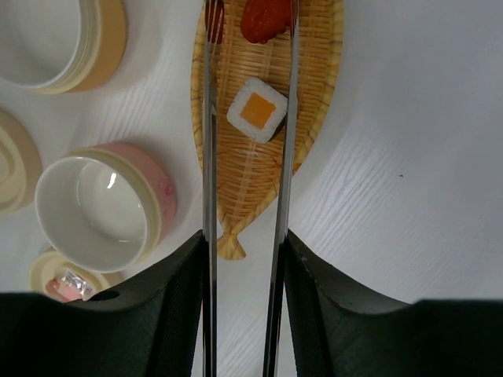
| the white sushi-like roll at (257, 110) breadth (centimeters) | 4.1 |
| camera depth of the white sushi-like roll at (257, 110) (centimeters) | 23.4 |
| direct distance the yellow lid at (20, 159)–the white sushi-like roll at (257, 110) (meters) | 0.248 |
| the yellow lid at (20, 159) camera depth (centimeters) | 30.5 |
